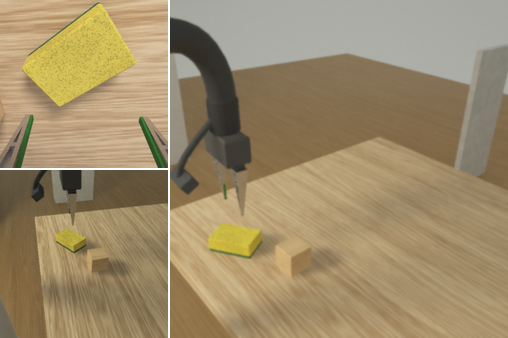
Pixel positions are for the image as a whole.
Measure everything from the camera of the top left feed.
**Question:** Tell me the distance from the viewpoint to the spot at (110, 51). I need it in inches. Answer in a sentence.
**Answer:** The z-distance from the camera to the spot at (110, 51) is 7 in.

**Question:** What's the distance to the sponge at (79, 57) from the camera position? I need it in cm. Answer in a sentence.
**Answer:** The z-distance from the camera to the sponge at (79, 57) is 17 cm.

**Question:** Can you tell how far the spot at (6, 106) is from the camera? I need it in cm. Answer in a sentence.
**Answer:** Measured from the camera, the spot at (6, 106) is 25 cm away.

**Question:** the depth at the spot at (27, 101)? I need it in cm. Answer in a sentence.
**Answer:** Along the camera's viewing axis, the spot at (27, 101) is 24 cm out.

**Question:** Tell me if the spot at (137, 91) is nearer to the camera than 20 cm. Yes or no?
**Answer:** No

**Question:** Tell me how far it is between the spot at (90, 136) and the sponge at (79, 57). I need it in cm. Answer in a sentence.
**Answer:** Going straight from the spot at (90, 136) to the sponge at (79, 57) covers 16 cm.

